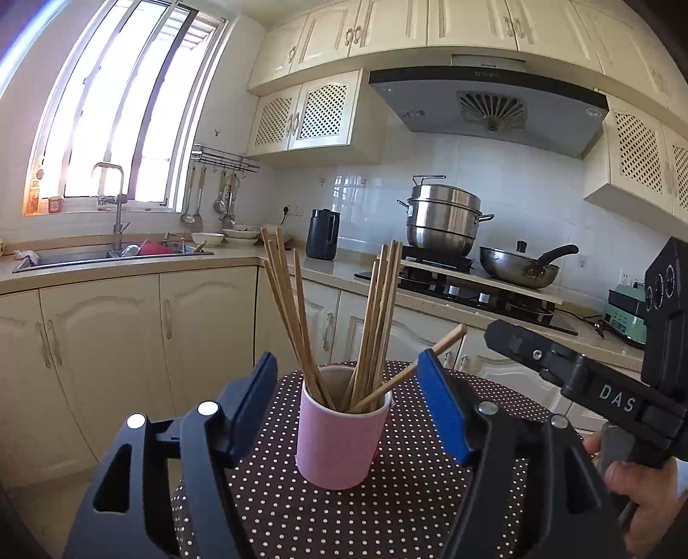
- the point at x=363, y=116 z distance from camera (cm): 105
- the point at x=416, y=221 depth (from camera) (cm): 89
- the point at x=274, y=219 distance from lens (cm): 171
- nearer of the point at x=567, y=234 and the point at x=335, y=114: point at x=567, y=234
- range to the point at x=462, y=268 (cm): 85
